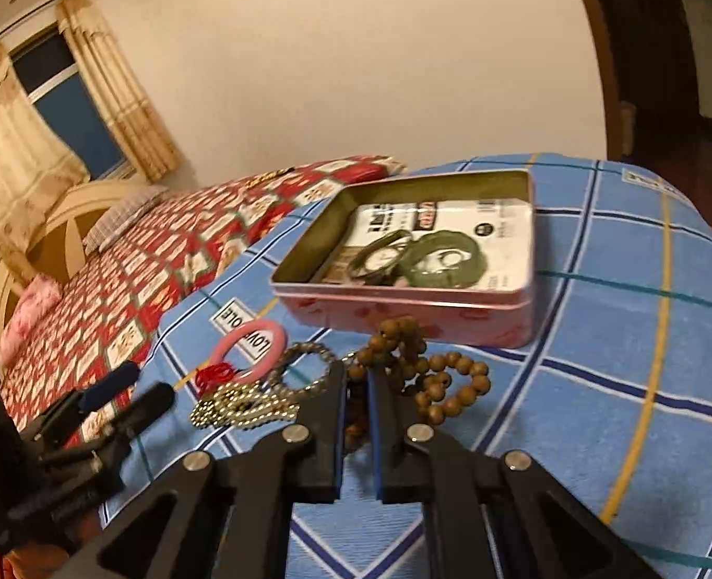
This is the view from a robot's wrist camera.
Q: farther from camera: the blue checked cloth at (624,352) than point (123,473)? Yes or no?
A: no
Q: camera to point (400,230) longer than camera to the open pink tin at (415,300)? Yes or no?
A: yes
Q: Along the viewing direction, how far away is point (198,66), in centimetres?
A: approximately 161 centimetres
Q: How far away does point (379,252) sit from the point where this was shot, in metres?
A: approximately 0.29 metres
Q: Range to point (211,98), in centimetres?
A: approximately 180 centimetres
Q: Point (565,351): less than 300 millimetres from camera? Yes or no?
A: yes
